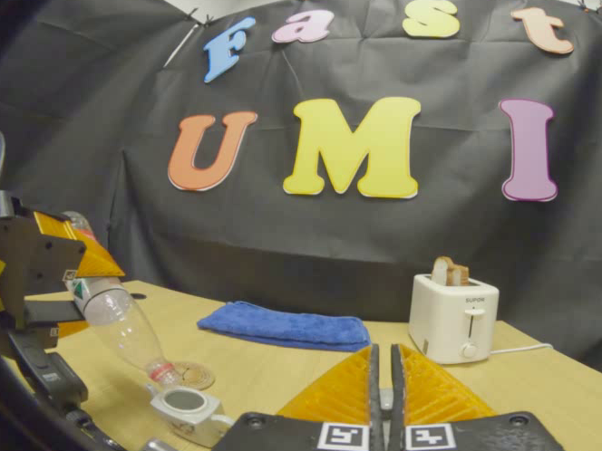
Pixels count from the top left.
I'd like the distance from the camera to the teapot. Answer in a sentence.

I don't see the teapot anywhere in the frame.

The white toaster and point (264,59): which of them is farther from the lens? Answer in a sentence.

Between the white toaster and point (264,59), the one lying at greater depth is point (264,59).

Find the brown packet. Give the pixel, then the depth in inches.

I don't see the brown packet anywhere in the frame.

